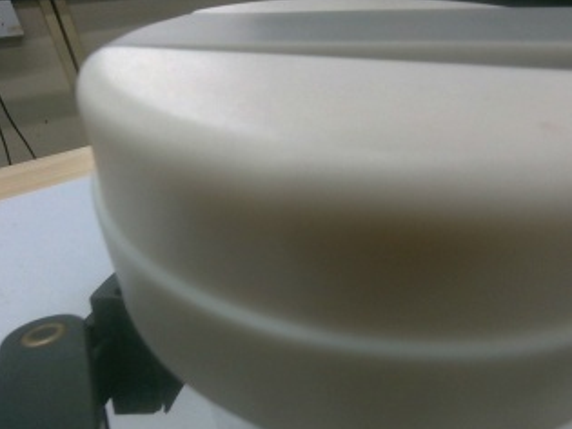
> Distance of pixel x=28, y=268 relative to pixel x=167, y=13? Give it in cm. Leave out the unit.
130.2
> quick check: pixel x=28, y=268 or pixel x=167, y=13 closer to cam?
pixel x=28, y=268
> Find the distance between pixel x=9, y=300 and the camera. Give it in cm. Leave out the unit.
18.3
> Along the viewing direction, how far away is pixel x=48, y=159? Give it in cm. Leave out the unit.
34.1
